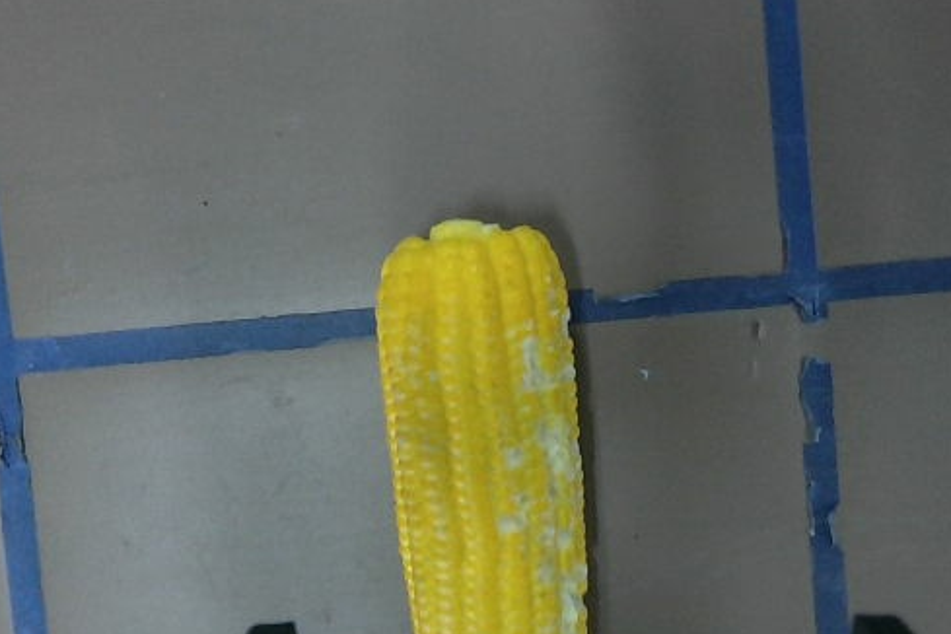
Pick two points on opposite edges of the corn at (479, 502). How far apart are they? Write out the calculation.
True size ≈ 4.8 cm
Opposite edges: (397, 509), (581, 495)
Apparent size = √((581 - 397)² + (509 - 495)²) = 185 px
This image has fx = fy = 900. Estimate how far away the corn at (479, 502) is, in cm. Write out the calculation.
Distance from the camera = focal length · true size / apparent size = 900 · 4.8 / 185 = 23.4 cm
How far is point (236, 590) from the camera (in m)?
0.271
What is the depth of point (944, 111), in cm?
26.3
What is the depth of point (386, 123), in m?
0.263
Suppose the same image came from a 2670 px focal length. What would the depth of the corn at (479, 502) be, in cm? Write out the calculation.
Distance from the camera = focal length · true size / apparent size = 2670 · 4.8 / 185 = 69.3 cm
